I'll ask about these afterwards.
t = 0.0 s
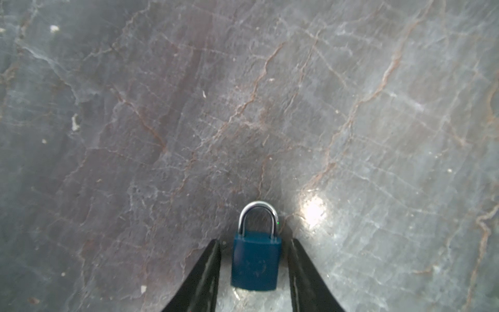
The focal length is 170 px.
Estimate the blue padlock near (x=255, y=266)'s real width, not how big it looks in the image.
2.5 centimetres
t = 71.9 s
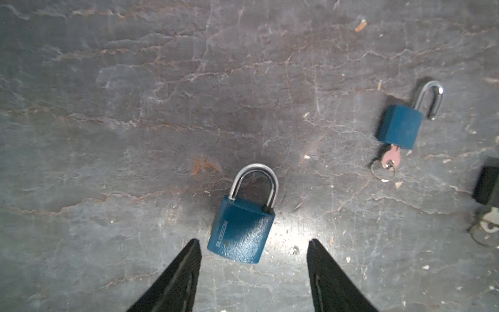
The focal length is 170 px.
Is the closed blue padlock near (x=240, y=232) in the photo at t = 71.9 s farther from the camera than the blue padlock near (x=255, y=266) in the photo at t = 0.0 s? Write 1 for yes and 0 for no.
1
